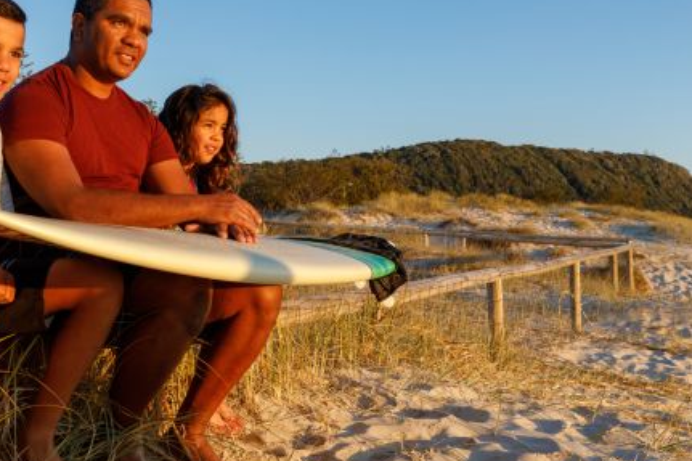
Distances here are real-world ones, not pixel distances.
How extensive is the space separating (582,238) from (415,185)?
1063 inches

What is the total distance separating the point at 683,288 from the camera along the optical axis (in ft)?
41.9

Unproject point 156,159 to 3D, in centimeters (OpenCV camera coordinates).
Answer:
(-66, -25, 266)

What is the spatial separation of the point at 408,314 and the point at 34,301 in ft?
11.1

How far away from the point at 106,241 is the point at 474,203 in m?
20.4

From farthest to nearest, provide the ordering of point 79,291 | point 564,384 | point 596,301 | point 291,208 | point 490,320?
1. point 291,208
2. point 596,301
3. point 490,320
4. point 564,384
5. point 79,291

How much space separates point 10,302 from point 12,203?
44 cm

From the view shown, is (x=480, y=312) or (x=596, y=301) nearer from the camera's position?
(x=480, y=312)

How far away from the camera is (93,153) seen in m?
2.33

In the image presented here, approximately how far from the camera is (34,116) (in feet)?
7.04

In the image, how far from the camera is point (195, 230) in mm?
2722

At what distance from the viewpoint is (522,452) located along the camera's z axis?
3.00 m

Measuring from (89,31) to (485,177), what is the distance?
136ft

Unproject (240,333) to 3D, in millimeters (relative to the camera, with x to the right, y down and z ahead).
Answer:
(-348, 334, 2538)

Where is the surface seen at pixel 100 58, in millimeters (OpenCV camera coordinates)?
(-785, -548, 2389)

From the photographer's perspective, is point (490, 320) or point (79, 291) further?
point (490, 320)

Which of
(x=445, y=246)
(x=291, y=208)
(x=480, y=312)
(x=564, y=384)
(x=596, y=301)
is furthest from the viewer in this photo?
(x=291, y=208)

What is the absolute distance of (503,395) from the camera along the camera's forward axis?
394cm

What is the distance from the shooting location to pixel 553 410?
12.5 feet

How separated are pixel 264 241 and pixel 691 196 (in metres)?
49.0

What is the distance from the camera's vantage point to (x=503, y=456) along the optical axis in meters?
2.92

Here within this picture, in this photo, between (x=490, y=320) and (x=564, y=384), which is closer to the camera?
(x=564, y=384)

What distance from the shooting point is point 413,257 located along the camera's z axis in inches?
513
